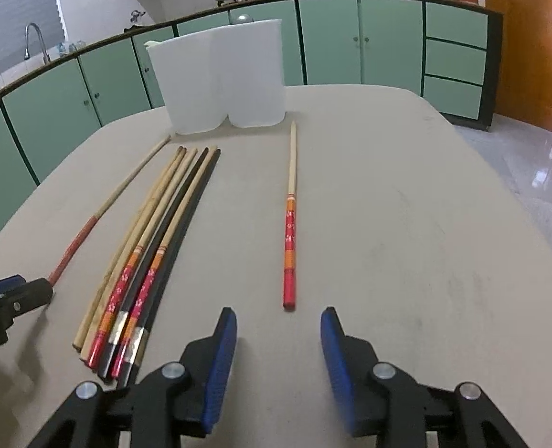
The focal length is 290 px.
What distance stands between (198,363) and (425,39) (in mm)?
1786

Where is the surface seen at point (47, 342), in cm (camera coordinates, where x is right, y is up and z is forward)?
(-14.8, -7.3, 13.5)

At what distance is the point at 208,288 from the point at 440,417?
131 mm

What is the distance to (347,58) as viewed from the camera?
1.504m

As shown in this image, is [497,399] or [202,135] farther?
[202,135]

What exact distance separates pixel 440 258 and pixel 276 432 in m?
0.128

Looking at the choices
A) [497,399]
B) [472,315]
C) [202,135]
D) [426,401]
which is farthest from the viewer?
[202,135]

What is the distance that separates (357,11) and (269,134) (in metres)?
1.543

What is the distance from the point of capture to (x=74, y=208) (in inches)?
10.00

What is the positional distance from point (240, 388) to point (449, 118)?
1.864 metres

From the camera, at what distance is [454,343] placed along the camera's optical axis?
0.111 meters

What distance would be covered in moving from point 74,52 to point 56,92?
24.6 cm

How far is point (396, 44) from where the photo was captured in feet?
4.346

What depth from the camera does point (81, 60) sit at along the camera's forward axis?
1128mm

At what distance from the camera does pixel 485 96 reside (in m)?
1.260

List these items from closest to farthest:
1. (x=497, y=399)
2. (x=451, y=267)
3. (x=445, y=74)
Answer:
(x=497, y=399) → (x=451, y=267) → (x=445, y=74)

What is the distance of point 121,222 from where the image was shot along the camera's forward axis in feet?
0.720

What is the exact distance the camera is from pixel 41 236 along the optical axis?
228mm

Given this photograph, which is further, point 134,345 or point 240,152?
point 240,152

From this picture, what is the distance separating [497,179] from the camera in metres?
0.203

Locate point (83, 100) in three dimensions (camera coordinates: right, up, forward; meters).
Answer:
(-1.026, 0.682, 1.227)

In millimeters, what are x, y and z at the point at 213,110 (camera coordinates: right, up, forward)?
(-75, 136, 328)

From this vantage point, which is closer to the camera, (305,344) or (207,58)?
(305,344)
